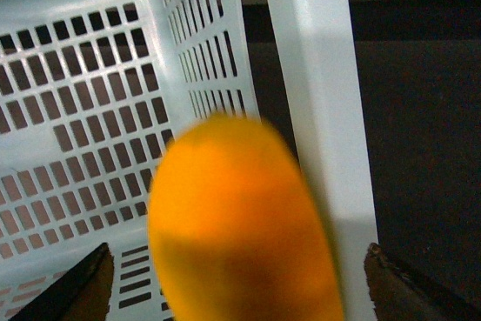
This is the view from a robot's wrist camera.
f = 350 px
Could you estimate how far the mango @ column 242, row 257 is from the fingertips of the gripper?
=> 0.5 inches.
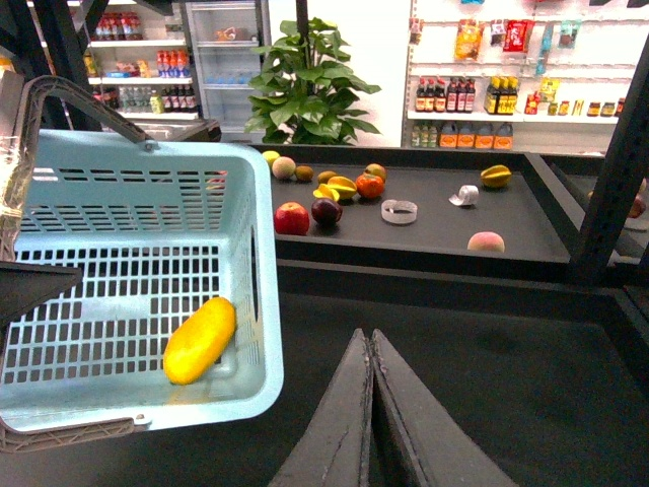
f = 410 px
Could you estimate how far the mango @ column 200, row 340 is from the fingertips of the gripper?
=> 17.6 inches.
